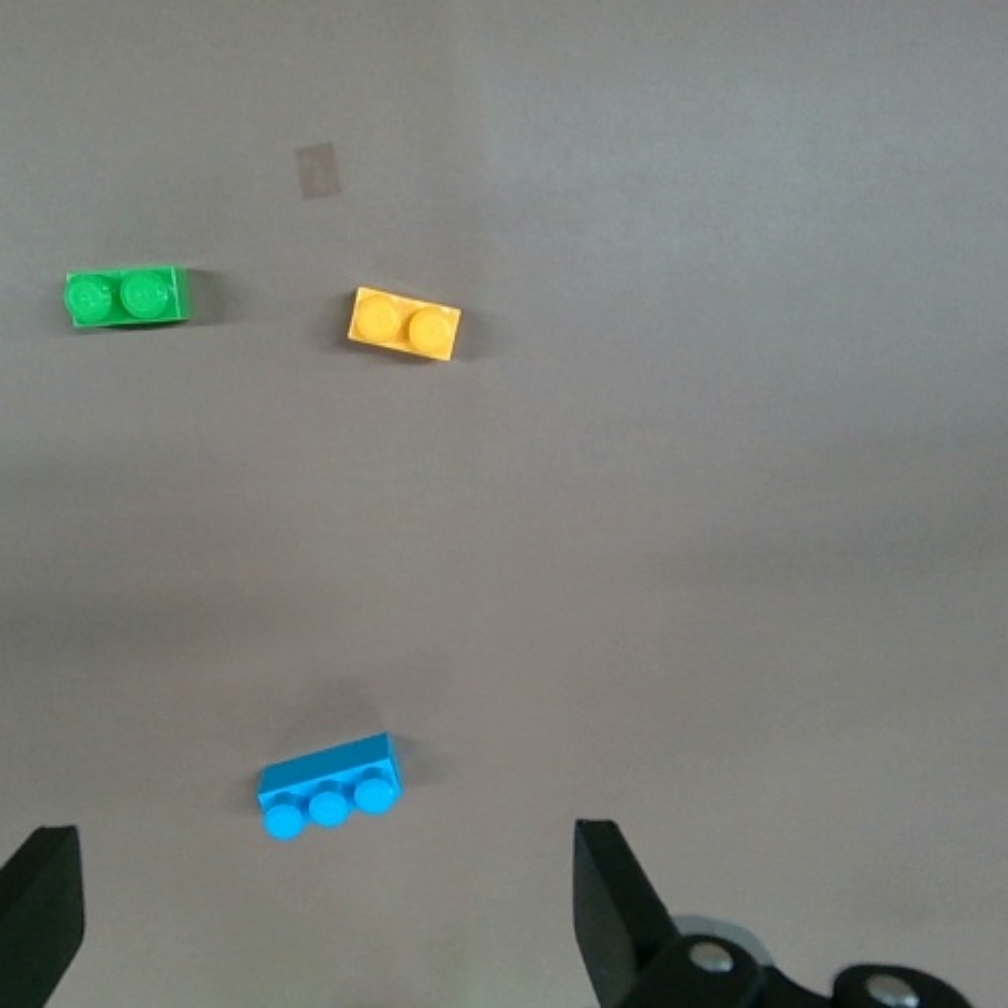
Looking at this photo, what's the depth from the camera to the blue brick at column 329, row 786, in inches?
22.2 inches
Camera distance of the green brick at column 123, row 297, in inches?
18.4 inches
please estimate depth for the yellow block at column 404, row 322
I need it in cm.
49.3 centimetres
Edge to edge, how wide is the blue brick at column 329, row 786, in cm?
5.3 centimetres
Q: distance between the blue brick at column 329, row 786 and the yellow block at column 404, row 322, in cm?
30.9 centimetres
